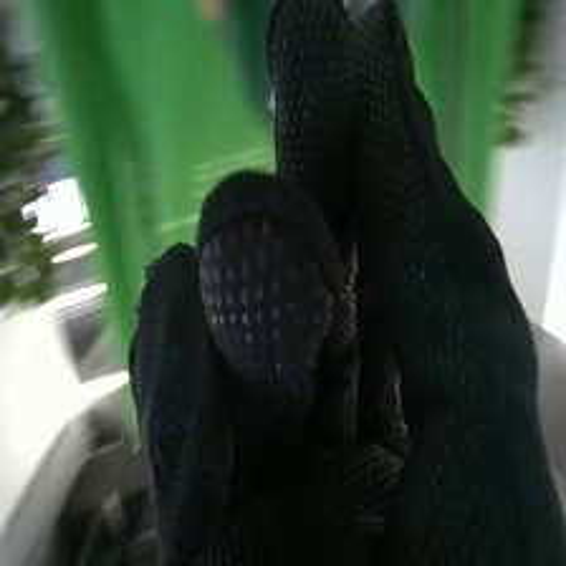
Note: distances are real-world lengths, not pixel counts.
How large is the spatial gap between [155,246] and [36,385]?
2.08 m

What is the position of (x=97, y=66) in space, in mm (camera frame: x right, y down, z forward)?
(-705, -451, 1058)

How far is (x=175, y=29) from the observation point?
41.17 inches

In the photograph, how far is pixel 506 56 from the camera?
4.031 ft

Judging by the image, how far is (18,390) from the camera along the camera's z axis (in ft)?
7.52

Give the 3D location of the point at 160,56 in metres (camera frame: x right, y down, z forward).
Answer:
(-0.472, -0.475, 1.068)

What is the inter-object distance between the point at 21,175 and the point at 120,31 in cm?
154.2

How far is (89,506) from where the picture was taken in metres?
2.58

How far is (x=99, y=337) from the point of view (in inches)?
115.87

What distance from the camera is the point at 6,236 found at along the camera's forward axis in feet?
6.33

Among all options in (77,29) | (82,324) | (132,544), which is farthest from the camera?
(82,324)

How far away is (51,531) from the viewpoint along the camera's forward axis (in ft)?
8.14

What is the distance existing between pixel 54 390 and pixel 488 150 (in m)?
3.49

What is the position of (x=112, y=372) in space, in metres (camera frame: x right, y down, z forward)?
(-1.846, 0.550, 3.019)

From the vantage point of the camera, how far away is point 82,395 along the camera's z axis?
2.90 meters

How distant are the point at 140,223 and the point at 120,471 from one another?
6.941 ft

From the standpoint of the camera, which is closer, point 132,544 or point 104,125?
point 104,125

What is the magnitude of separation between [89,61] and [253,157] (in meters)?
0.63

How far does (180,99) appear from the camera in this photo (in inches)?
43.98

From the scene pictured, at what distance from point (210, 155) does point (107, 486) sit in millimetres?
2421

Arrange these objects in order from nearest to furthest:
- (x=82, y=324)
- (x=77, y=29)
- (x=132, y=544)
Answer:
(x=77, y=29), (x=132, y=544), (x=82, y=324)

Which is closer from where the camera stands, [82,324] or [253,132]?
[253,132]

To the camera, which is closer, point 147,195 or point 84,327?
point 147,195
